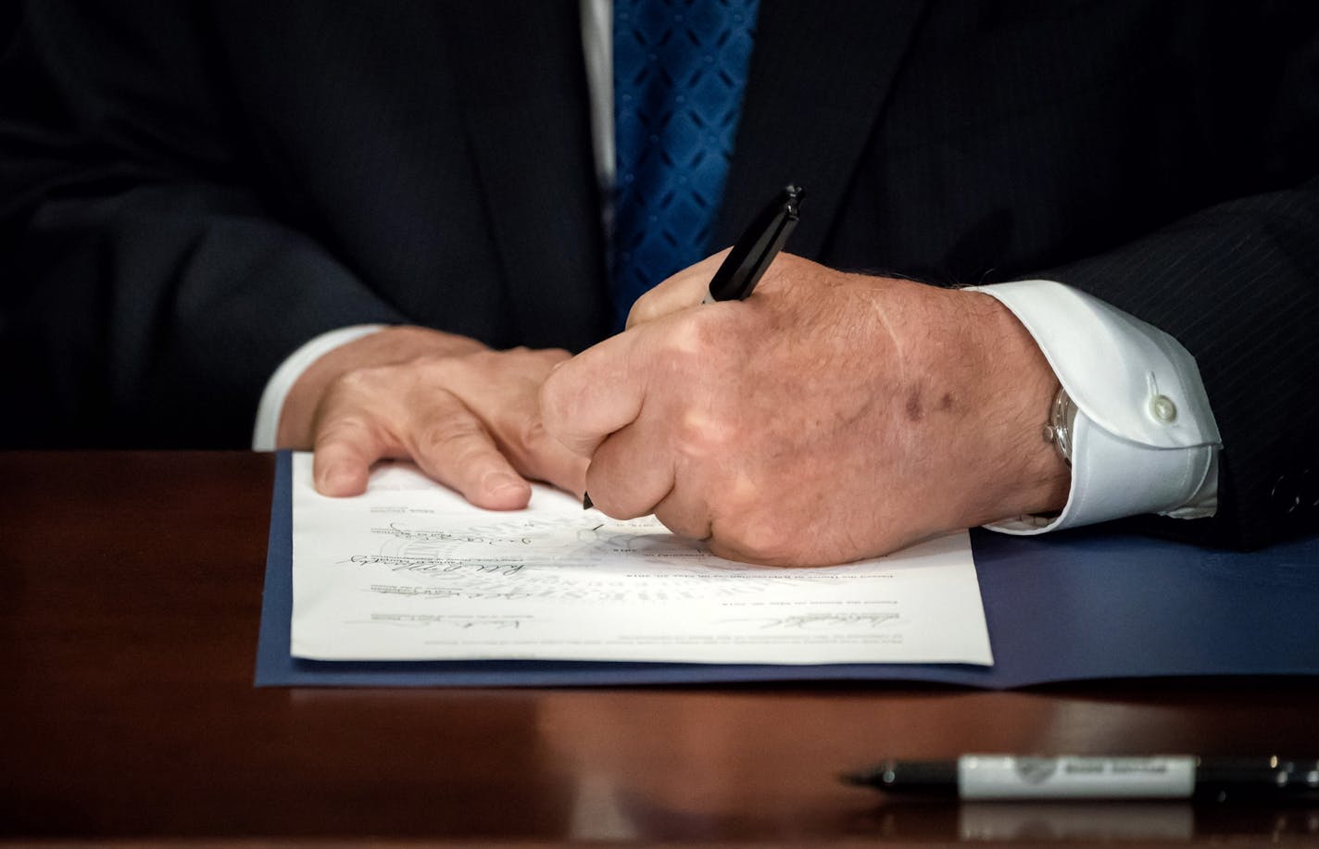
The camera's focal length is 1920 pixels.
The distance of the wristwatch at [1061, 425] from the white dress shirt sleeve at [1120, 409] is about 2.1 centimetres.
A grasp on the white dress shirt sleeve at [1120, 409] requires a jaw opening of about 9.0 centimetres.
